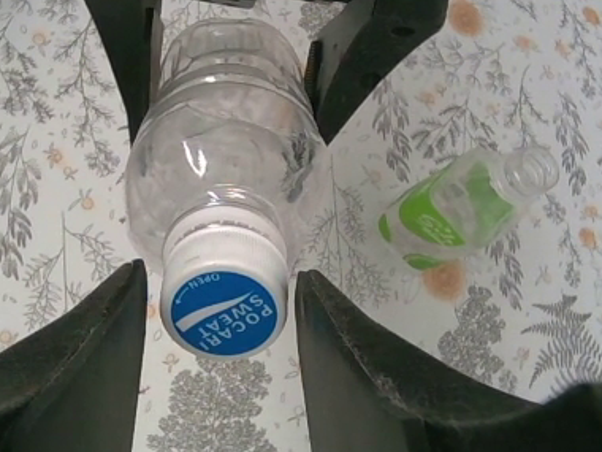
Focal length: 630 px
Prompt: Is the gripper opening of 3 centimeters too narrow to fit around the green-tinted bottle?
Response: yes

Prompt: To get the green-tinted bottle to the horizontal middle of the wrist-camera image, which way does it need to be moved sideways?
Response: left

